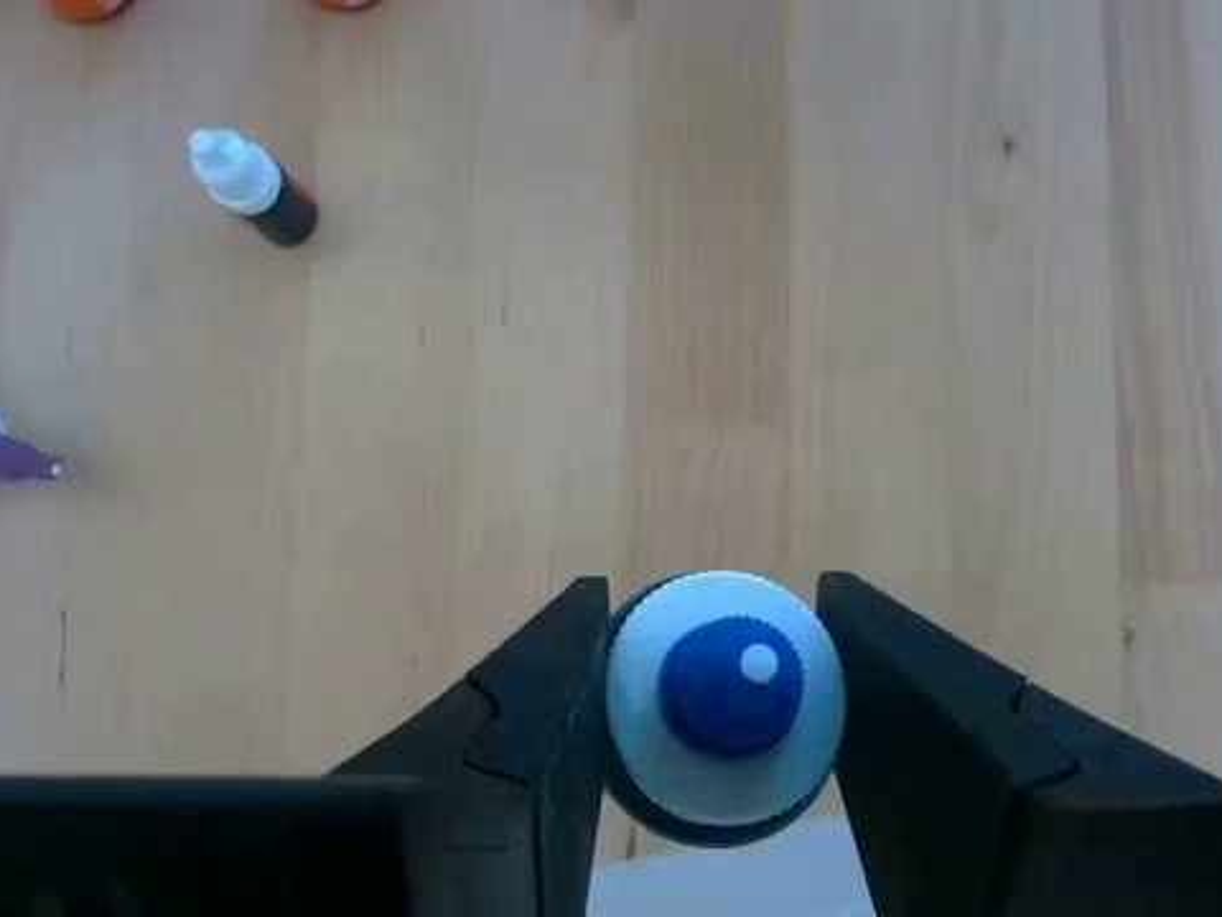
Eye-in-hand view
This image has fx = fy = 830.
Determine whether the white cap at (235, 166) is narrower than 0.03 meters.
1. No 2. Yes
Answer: 2
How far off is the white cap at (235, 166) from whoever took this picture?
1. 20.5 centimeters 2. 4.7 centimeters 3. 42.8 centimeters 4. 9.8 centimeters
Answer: 1
